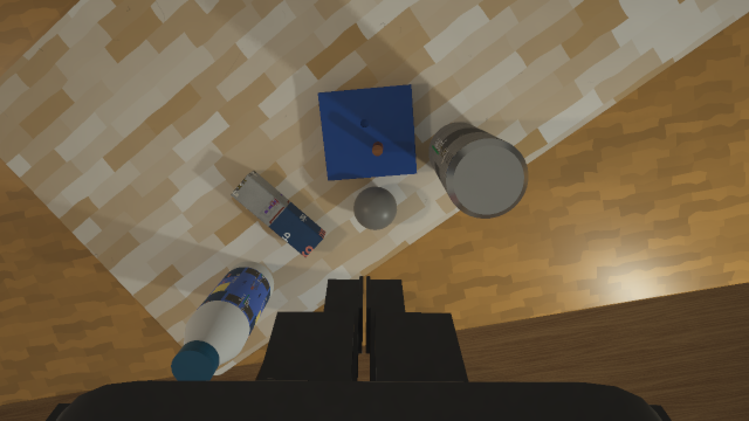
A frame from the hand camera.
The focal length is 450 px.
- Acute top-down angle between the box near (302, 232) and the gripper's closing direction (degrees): 42
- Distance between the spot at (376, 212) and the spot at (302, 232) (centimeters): 7.5
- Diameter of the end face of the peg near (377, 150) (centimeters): 0.9
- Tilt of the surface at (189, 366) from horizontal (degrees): 0
